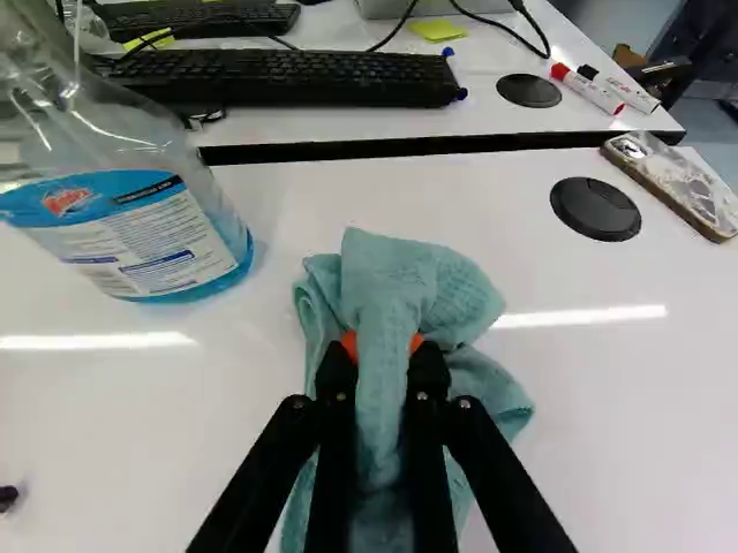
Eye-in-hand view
Estimate the distance from the camera to the desk at (127, 448). Give it in inches. Leave out the unit. Answer: 6.5
The point at (130, 250) is how far from the camera (inches)? Leave out the unit. Answer: 6.3
how far away is the towel at (426, 288) from the camera in this shot
Give it in inches. Leave out the unit. Answer: 6.0
Estimate how far the towel at (426, 288) lies from the desk at (127, 448) in the physical scene. Give it in inches. Leave out the unit. Answer: 8.2
Which is the more distant of the point at (231, 21) and the spray bottle at (127, 225)? Answer: point at (231, 21)
What's the camera's distance to the point at (564, 282) (inches)? Leave out the unit. Answer: 9.4
The point at (257, 88): how much farther than the point at (566, 300) (inches)? Leave out the unit. Answer: 3.9
For this image, determine the depth of the point at (555, 506). Give it in inches. Leave out the unit. Answer: 6.3
